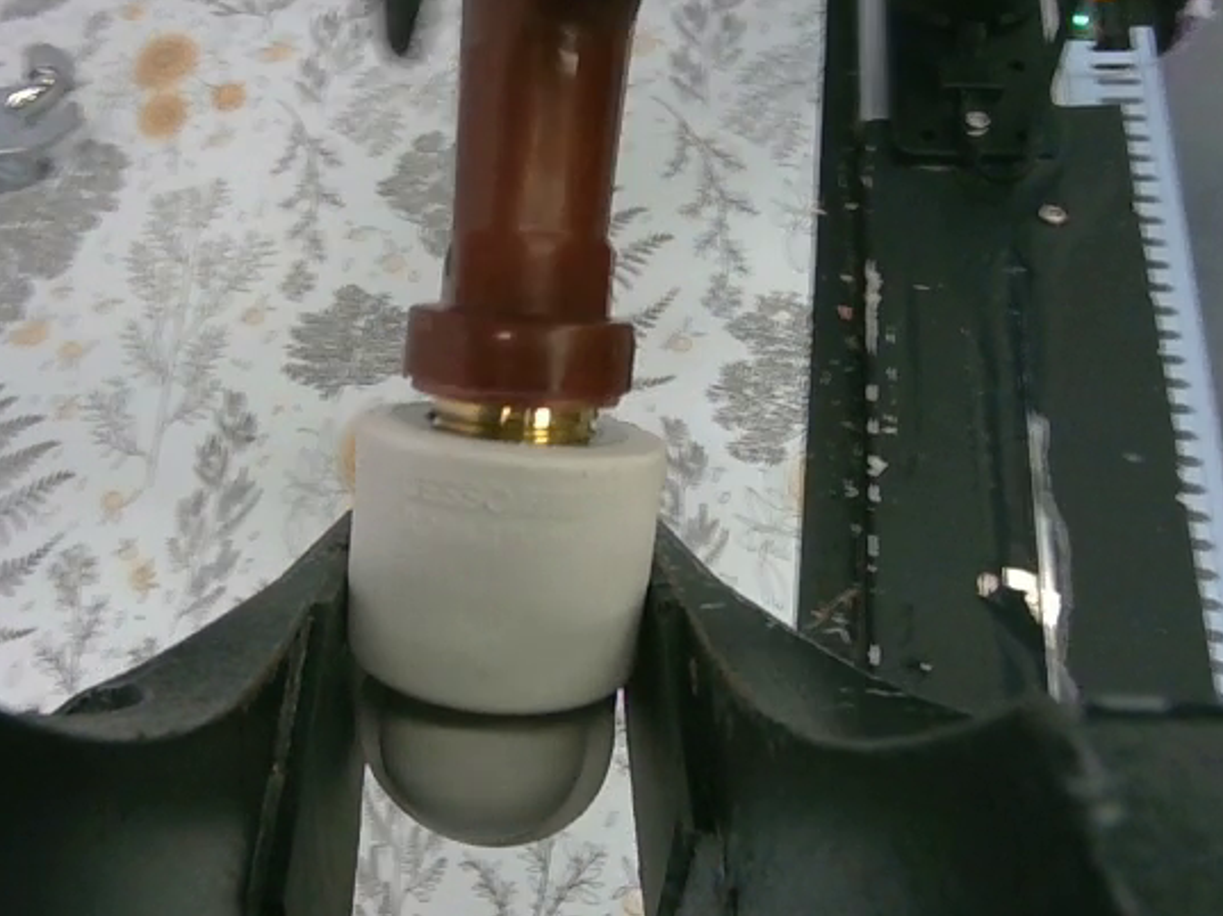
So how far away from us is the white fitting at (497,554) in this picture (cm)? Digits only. 9.7
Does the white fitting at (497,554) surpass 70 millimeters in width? nope
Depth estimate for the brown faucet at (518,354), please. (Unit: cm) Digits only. 10.3
